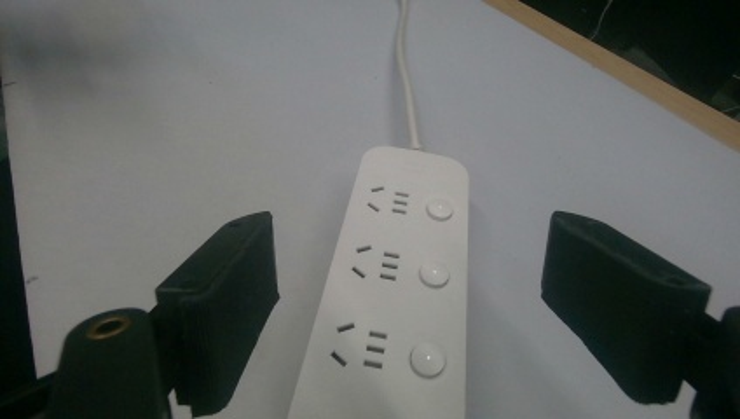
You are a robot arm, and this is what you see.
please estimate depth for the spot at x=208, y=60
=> 34.2 cm
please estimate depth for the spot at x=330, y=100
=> 32.1 cm
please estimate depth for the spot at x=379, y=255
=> 18.9 cm
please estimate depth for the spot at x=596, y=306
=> 8.1 cm
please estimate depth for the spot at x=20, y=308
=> 18.5 cm
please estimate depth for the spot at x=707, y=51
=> 144.4 cm
